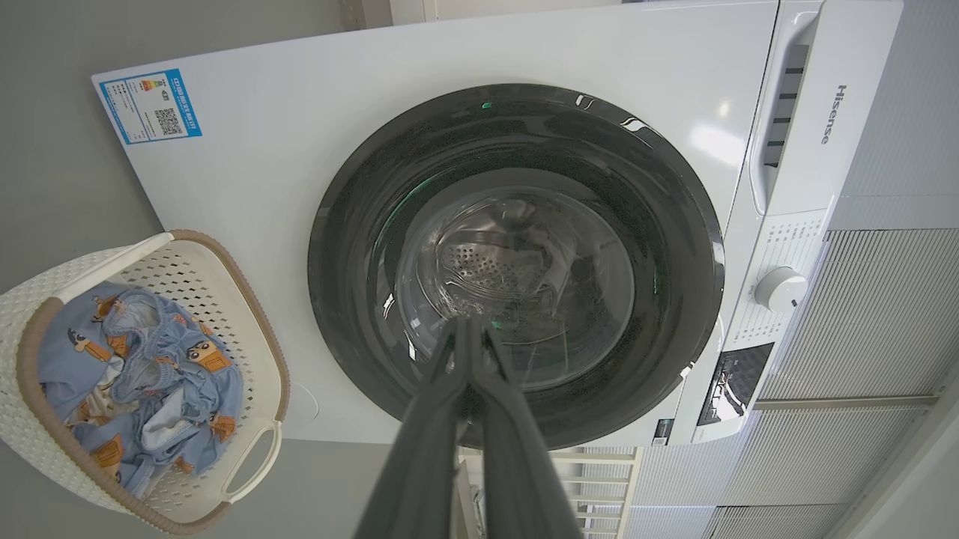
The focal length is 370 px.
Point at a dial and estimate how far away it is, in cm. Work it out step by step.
Pixel: (780, 288)
Endpoints: (769, 309), (793, 270)
Size in pixels = √((793 − 769)² + (309 − 270)²) = 46 px
Real size ≈ 5.2 cm
Distance = focal length × real size / size in pixels = 370 × 5.2 / 46 = 41.8 cm
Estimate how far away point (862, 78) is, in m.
0.313
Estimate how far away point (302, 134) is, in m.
0.371
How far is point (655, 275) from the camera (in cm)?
40.6
